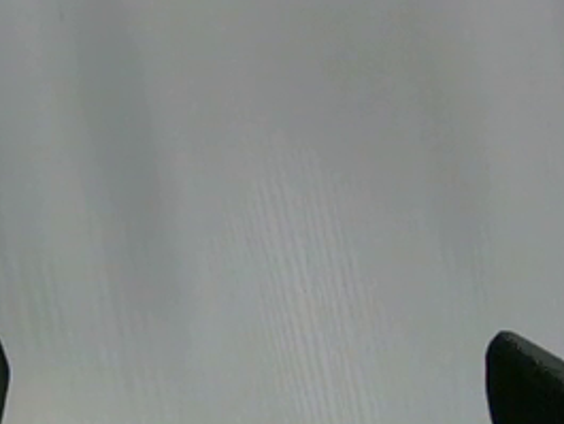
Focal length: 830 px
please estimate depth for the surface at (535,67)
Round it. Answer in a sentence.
It's 42cm away.

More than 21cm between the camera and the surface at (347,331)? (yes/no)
Yes.

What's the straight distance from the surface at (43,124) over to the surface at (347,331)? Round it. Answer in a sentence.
The distance is about 16cm.

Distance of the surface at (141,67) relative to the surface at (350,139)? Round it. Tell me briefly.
Roughly 10cm in a straight line.

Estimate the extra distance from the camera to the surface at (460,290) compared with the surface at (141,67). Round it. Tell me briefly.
By about 5cm.

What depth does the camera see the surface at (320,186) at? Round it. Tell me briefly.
37cm or so.

